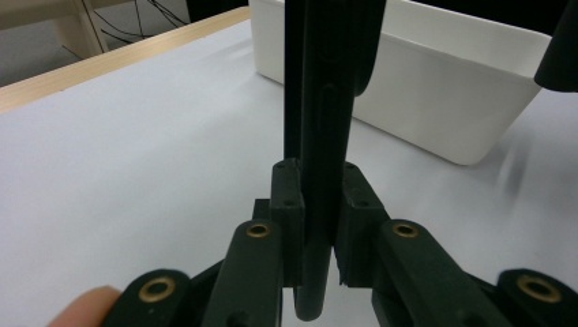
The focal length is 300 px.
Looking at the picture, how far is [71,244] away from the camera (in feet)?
0.65

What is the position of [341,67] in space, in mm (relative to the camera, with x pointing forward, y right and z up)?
(65, 11, 21)

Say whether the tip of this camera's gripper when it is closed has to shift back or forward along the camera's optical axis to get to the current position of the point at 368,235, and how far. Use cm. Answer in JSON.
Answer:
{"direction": "back", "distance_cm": 3.7}

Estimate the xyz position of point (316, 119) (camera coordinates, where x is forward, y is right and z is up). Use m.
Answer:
(0.072, 0.007, 0.011)

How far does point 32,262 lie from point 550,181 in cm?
41.2

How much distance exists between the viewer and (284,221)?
77 millimetres

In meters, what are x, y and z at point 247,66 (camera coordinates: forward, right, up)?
(0.386, -0.054, 0.128)

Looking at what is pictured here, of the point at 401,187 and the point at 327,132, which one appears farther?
the point at 401,187

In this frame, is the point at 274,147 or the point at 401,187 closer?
the point at 401,187

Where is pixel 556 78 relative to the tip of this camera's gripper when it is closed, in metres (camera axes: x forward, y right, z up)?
(0.050, 0.139, 0.055)

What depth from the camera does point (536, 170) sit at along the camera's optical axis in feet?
0.91

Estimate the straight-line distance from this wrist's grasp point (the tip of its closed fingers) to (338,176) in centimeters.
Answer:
3.2

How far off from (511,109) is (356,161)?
0.402 feet

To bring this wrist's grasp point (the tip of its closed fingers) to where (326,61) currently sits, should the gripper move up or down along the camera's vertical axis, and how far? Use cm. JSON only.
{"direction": "up", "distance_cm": 3.0}

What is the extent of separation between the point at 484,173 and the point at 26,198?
38.0 cm

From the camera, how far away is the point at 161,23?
1.82 meters

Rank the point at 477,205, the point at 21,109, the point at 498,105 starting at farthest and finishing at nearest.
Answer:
the point at 21,109, the point at 477,205, the point at 498,105

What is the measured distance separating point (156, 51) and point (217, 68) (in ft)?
0.43

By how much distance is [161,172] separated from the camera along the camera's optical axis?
248mm

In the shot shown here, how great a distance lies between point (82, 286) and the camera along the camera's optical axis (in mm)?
179

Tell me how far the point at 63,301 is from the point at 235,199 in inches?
4.76

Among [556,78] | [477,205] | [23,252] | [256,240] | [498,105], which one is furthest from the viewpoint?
[477,205]

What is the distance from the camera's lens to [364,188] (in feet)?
0.28

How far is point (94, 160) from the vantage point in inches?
9.96

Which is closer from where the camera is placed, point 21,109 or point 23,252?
point 23,252

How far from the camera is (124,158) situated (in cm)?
25.7

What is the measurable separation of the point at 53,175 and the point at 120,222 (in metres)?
0.08
